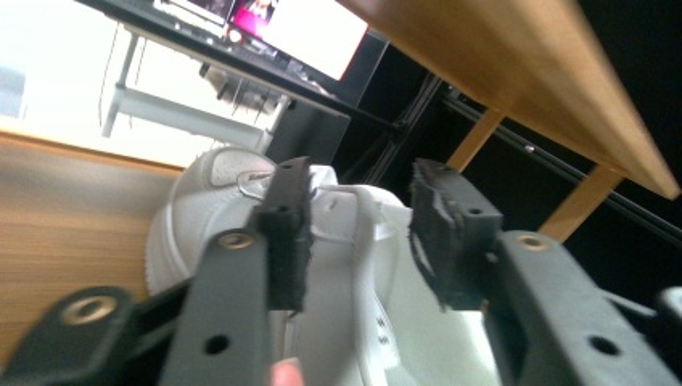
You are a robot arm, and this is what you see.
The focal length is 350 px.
Let me know the depth of point (84, 34).
a) 2.23 meters
b) 1.45 meters

b

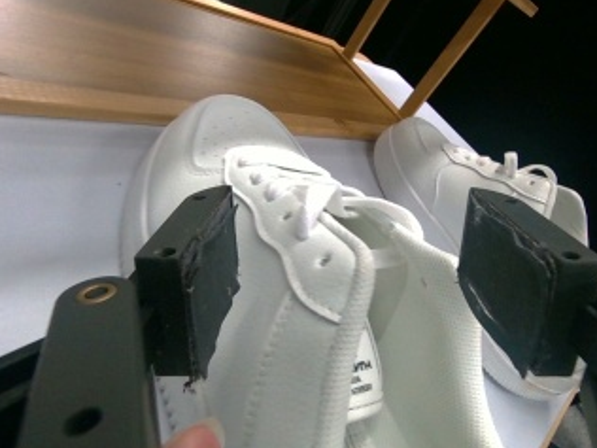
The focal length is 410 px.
Let me know the depth of point (480, 227).
a) 0.19 meters
b) 0.09 meters

b

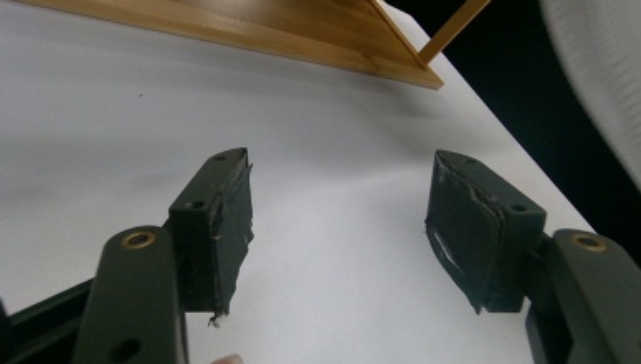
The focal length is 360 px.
Let me know the depth of point (304, 204).
a) 0.20 meters
b) 0.35 meters

a

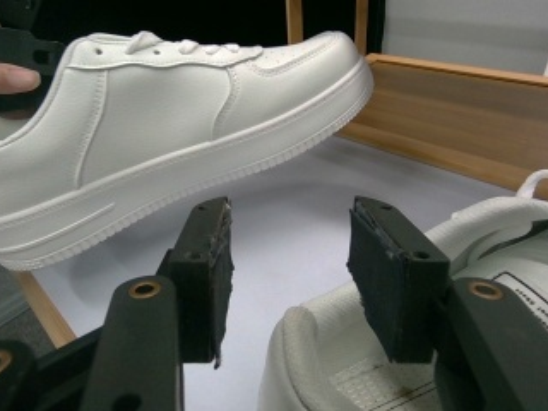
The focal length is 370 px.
Let me know the depth of point (430, 252).
a) 0.08 meters
b) 0.03 meters
c) 0.05 meters
d) 0.13 meters

a

